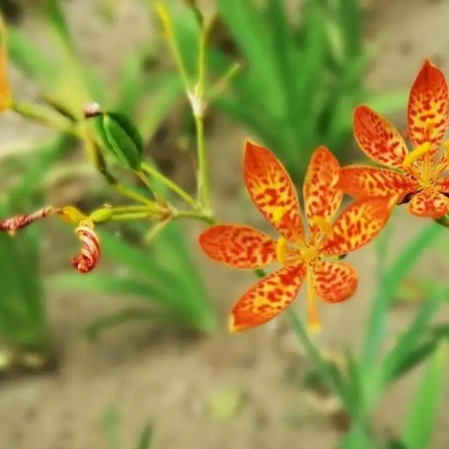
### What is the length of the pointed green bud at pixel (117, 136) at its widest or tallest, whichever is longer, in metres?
0.021

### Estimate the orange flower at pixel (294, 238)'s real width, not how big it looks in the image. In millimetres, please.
54

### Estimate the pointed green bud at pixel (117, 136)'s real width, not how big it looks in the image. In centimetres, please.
1.1

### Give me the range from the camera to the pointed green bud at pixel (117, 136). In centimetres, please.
30.5

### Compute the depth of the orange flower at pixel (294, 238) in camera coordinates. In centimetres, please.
31.1

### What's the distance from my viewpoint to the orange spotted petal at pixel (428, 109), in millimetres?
303

